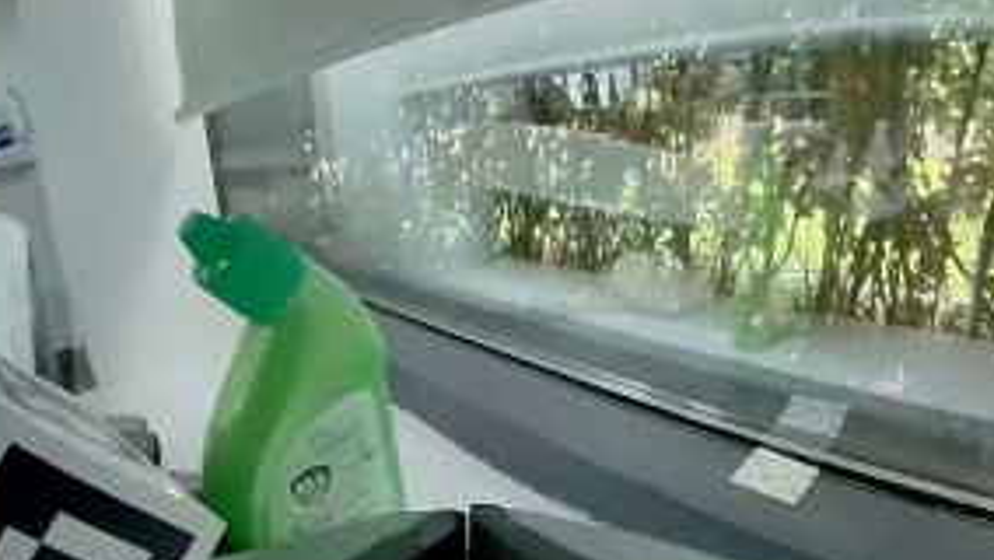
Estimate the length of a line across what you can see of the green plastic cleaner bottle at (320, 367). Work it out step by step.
True size ≈ 5.6 cm
Endpoints: (226, 381), (382, 358)
Apparent size = √((382 - 226)² + (381 - 358)²) = 158 px
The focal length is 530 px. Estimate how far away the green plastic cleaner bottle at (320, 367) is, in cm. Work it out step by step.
Distance = focal length × true size / apparent size = 530 × 5.6 / 158 = 18.8 cm
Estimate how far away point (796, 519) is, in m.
0.230
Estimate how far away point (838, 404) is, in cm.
31.2
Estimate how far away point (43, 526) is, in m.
0.098
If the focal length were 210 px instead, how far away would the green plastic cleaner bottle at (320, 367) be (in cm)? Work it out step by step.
Distance = focal length × true size / apparent size = 210 × 5.6 / 158 = 7.4 cm
